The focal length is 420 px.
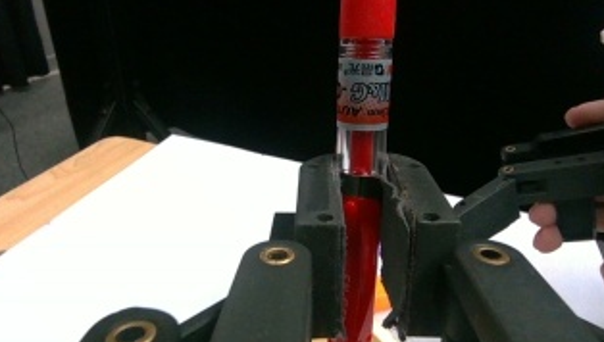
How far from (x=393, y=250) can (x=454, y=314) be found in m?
0.018

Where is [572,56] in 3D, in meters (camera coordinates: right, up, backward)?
(0.514, 0.218, -0.772)

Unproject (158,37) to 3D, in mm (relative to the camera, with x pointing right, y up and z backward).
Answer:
(-421, 393, -1250)

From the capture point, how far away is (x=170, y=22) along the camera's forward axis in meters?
1.208

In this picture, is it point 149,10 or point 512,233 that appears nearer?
point 512,233

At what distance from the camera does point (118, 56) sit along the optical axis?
4.215 feet

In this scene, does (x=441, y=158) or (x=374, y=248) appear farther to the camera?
(x=441, y=158)

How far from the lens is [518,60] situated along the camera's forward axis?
81.3 centimetres

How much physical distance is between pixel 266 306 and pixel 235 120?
1.191 metres

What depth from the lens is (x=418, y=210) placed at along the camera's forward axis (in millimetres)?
80

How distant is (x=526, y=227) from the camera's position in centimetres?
42.4

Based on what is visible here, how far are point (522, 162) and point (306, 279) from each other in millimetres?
200

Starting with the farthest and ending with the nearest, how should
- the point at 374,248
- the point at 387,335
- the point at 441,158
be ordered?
the point at 441,158
the point at 387,335
the point at 374,248

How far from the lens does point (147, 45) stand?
1.282 meters

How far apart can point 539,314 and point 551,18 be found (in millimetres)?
890

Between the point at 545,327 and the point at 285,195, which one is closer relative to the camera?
the point at 545,327

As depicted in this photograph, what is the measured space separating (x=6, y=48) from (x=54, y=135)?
68.4 cm

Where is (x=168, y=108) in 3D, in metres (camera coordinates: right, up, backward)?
(-0.421, 0.197, -1.339)

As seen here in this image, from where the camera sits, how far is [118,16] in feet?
4.100

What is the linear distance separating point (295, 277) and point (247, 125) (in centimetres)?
116.3

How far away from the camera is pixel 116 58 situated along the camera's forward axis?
128.5 centimetres

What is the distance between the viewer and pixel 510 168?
0.215m

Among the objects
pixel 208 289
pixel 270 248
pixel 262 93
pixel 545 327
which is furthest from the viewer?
pixel 262 93
